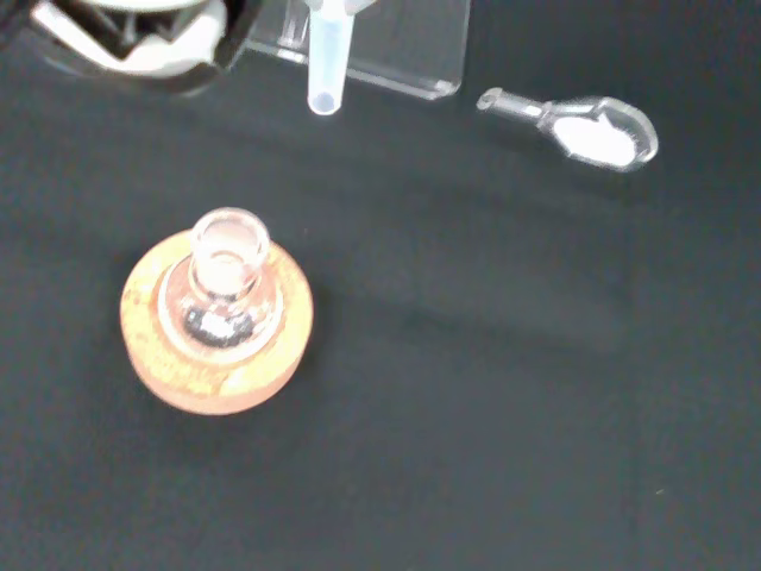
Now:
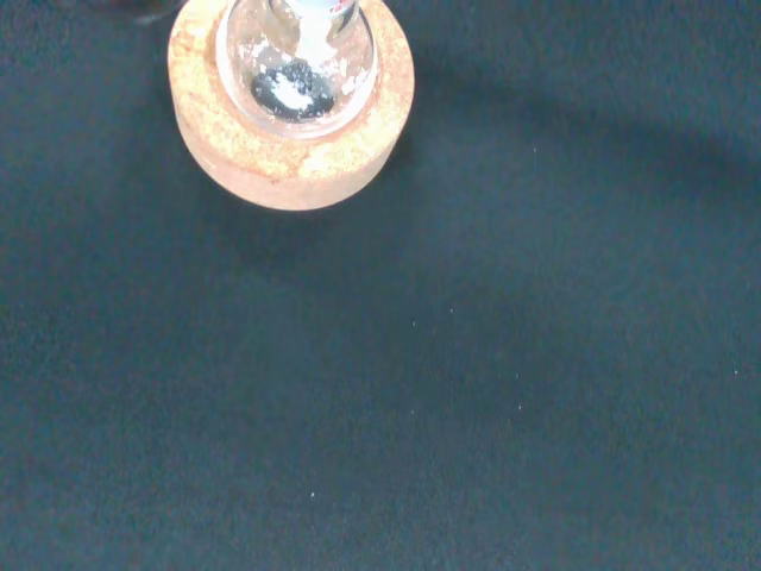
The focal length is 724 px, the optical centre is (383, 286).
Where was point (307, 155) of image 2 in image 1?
[227, 376]
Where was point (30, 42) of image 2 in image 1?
[13, 291]
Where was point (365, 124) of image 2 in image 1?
[274, 349]
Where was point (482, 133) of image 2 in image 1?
[373, 341]
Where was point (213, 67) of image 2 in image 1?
[155, 313]
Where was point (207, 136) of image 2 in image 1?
[149, 367]
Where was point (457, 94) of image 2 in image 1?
[353, 311]
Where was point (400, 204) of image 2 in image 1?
[307, 402]
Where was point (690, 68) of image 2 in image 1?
[538, 281]
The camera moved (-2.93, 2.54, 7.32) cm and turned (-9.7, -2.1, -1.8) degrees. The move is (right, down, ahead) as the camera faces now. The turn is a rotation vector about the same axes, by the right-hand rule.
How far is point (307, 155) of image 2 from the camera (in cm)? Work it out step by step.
In image 1: (227, 376)
Lens distortion: small
With the camera's turn undone = (227, 376) rotated by (9.7, 2.1, 1.8) degrees = (255, 248)
Disparity in y = 248 − 155 = 93 px
Pixels from centre = 248 − 286 = -38 px
Depth = (focal length × move down − pixels from centre × move ahead) / disparity = (724 × 2.54 − (-38) × 7.32) / 93 = (1838.96 − (-278.16)) / 93 = 2117.12 / 93 = 22.8 cm
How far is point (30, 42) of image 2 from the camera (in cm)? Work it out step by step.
In image 1: (13, 291)
Lens distortion: small
With the camera's turn undone = (13, 291) rotated by (9.7, 2.1, 1.8) degrees = (43, 157)
Disparity in y = 157 − 42 = 115 px
Pixels from centre = 157 − 286 = -129 px
Depth = (focal length × move down − pixels from centre × move ahead) / disparity = (724 × 2.54 − (-129) × 7.32) / 115 = (1838.96 − (-944.28)) / 115 = 2783.24 / 115 = 24.2 cm
